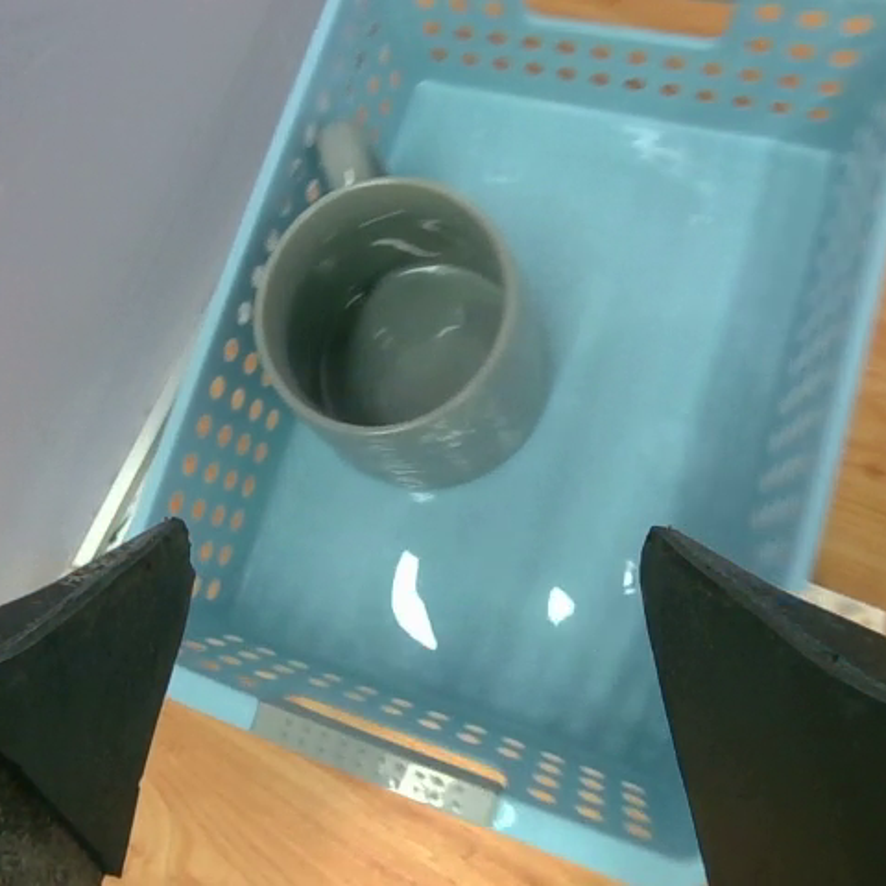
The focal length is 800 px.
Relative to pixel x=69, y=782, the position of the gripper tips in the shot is higher.
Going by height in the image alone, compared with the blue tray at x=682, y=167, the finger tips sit lower.
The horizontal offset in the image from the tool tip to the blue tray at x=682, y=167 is 114 mm right.
